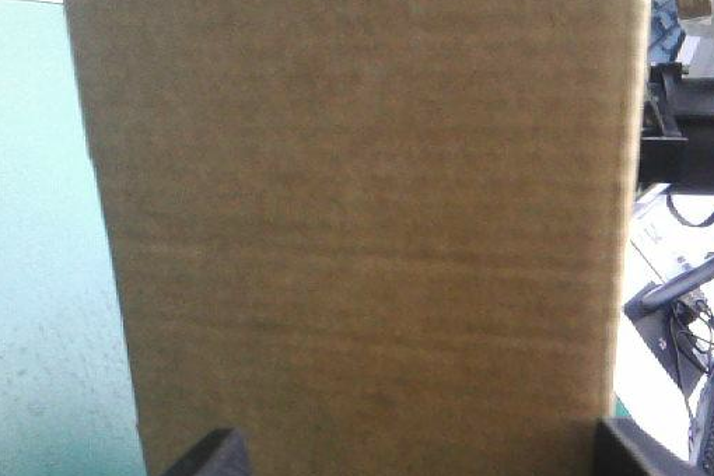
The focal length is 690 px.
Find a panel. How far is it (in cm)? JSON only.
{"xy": [366, 270], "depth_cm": 11.5}
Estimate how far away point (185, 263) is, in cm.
12.3
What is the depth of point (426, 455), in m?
0.124
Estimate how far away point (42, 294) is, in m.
0.416
